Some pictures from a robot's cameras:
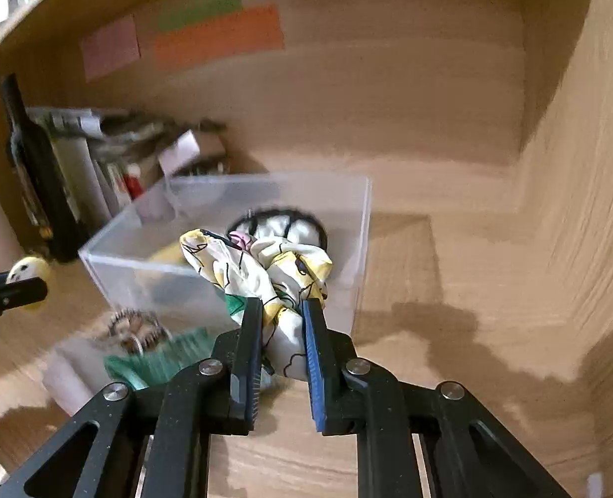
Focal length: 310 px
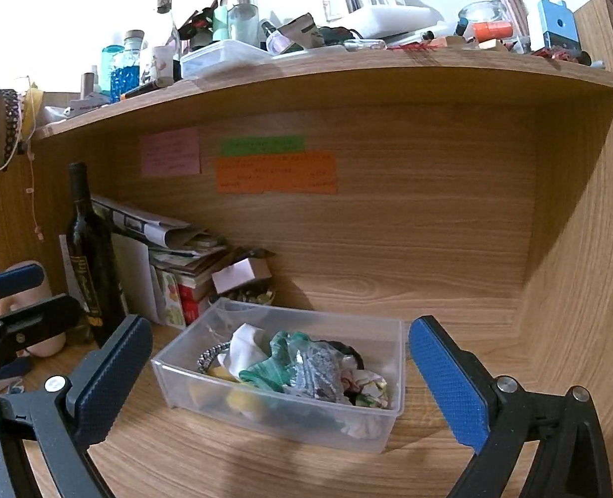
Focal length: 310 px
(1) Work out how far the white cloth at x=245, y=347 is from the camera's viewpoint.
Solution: roughly 32 cm
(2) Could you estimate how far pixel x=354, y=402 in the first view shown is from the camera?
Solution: roughly 7 cm
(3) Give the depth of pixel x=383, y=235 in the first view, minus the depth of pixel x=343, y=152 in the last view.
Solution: -9 cm
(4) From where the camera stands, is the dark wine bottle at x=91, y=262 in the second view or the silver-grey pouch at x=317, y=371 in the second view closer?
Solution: the silver-grey pouch
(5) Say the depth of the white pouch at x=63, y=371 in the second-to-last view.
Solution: roughly 15 cm
